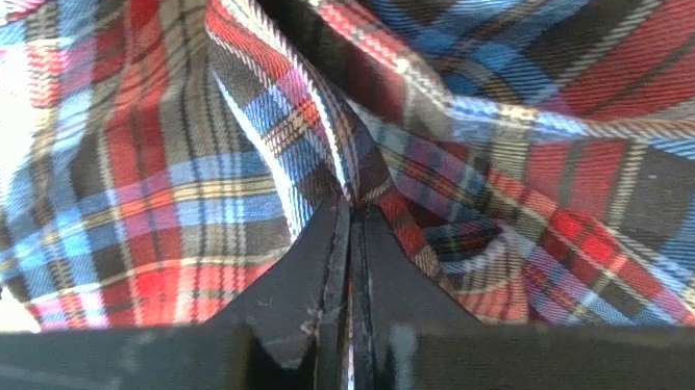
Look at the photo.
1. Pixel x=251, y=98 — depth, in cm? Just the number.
14.1
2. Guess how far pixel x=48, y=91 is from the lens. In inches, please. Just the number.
5.2
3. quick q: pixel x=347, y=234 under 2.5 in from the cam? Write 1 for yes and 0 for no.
0
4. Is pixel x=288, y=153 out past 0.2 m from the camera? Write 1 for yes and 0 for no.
0
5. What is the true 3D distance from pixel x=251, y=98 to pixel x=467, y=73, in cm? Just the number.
4.6
